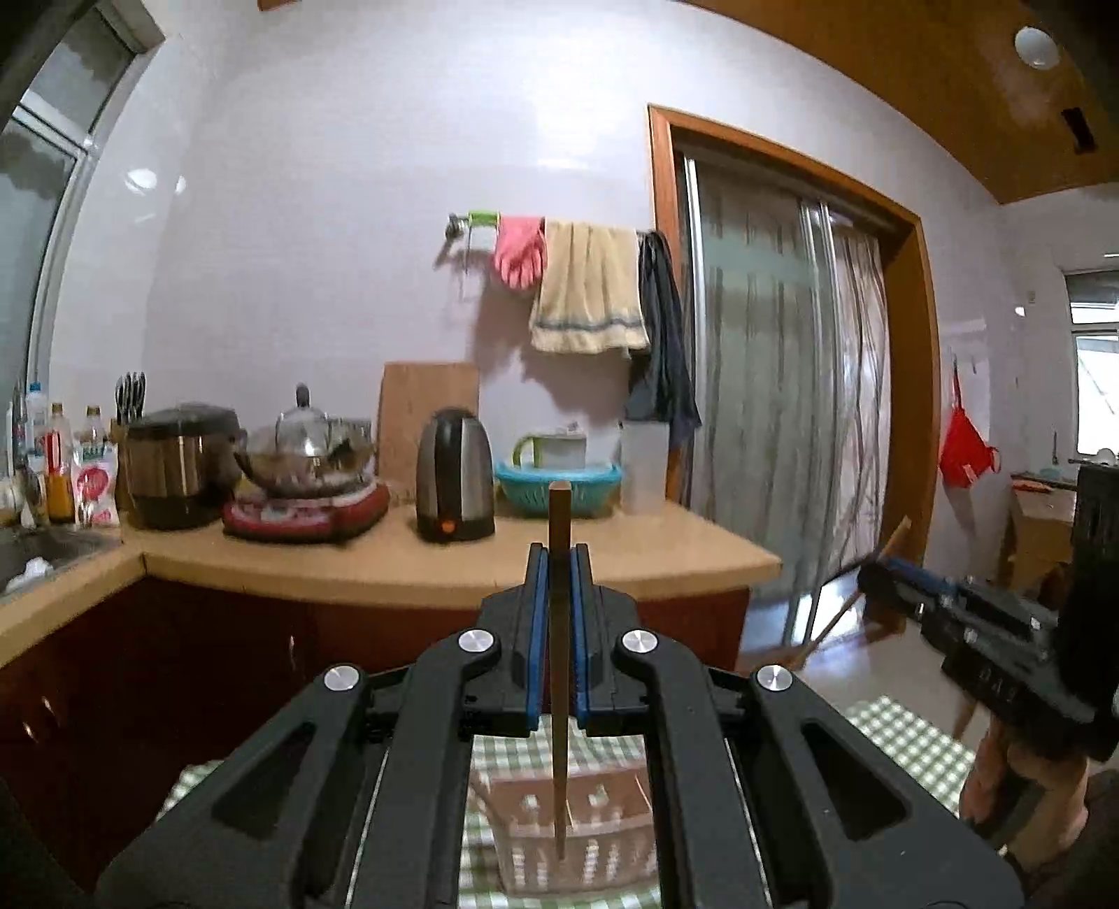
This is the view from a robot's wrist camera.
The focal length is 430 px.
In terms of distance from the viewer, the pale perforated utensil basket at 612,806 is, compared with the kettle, closer.
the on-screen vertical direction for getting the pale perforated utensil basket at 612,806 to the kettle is up
